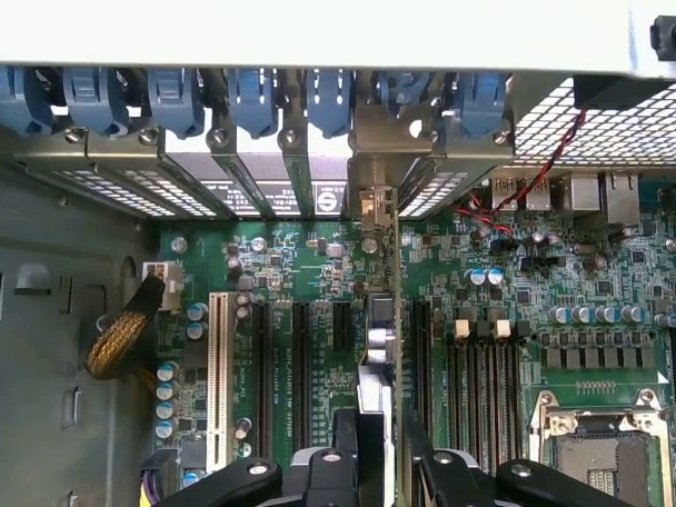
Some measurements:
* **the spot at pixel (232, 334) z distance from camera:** 22.3 cm
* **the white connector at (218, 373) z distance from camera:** 21.6 cm
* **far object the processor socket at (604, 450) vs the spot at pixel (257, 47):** the processor socket at (604, 450)
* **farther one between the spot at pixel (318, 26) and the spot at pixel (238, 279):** the spot at pixel (238, 279)
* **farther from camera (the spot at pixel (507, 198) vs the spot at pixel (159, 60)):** the spot at pixel (507, 198)
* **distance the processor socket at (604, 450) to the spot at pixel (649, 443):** 2.6 cm
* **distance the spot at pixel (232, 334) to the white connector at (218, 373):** 2.0 cm
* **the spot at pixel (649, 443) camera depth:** 22.8 cm
